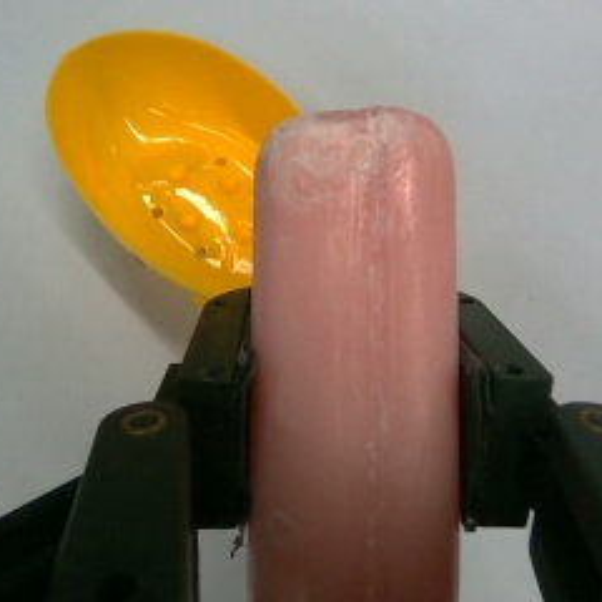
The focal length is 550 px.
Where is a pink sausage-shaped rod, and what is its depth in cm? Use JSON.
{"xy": [354, 432], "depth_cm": 7.5}
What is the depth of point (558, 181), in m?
0.231
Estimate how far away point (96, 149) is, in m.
0.192
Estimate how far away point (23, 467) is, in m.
0.199
